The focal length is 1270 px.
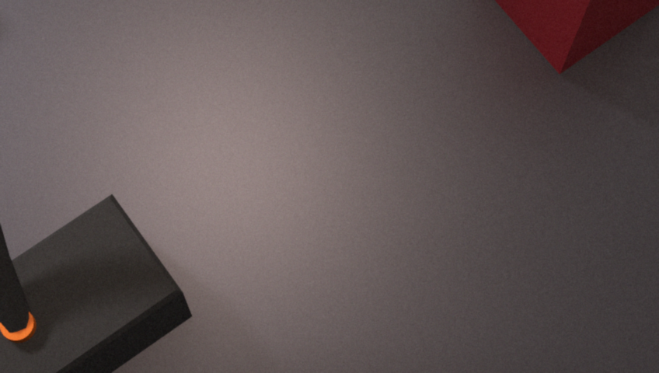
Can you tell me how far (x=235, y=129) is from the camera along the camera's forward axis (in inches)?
24.43

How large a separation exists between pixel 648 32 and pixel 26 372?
343mm

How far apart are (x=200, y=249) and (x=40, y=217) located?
0.257 feet

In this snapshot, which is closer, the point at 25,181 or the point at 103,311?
the point at 103,311

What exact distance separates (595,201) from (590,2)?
0.332 feet

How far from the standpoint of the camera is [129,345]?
1.838 ft

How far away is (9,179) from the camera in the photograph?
0.611 meters

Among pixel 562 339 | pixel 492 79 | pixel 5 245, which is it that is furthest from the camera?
pixel 492 79

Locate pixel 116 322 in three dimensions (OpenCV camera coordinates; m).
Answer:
(-0.090, 0.058, 0.540)

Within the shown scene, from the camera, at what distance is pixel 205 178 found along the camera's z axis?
612 millimetres

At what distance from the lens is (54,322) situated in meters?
0.540

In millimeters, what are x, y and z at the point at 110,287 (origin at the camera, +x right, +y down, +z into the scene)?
(-94, 43, 545)

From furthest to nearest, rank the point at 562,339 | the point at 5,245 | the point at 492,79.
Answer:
the point at 492,79
the point at 562,339
the point at 5,245

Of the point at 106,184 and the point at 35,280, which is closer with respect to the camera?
the point at 35,280

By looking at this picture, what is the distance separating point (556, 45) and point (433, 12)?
0.067 metres

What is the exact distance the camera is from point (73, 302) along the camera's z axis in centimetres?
54.3

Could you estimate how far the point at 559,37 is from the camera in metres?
0.605

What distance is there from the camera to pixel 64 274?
54.7cm

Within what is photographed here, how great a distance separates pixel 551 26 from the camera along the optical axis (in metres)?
0.606

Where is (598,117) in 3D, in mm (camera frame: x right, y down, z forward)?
(132, -34, 623)

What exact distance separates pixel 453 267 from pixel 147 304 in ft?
0.481

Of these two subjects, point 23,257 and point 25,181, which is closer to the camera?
point 23,257

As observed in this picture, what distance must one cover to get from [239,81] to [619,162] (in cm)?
18.9
